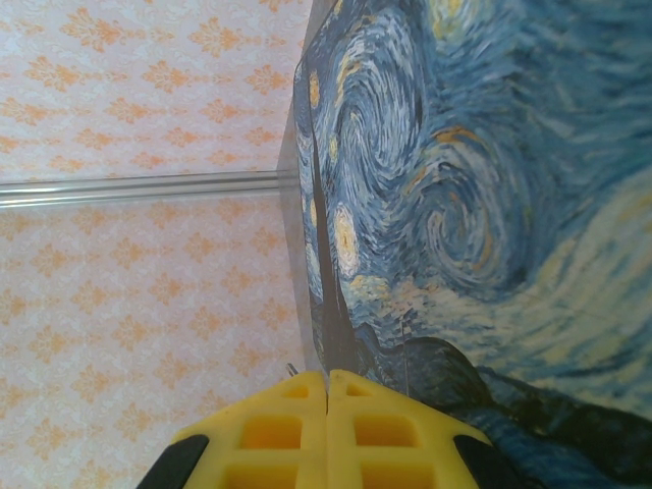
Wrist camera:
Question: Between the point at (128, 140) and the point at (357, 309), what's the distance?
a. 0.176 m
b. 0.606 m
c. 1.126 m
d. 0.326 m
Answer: b. 0.606 m

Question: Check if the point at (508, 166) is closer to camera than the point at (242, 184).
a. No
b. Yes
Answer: b. Yes

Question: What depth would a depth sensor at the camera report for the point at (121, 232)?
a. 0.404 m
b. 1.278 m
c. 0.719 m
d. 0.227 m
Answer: c. 0.719 m

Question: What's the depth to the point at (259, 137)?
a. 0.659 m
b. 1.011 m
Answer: a. 0.659 m

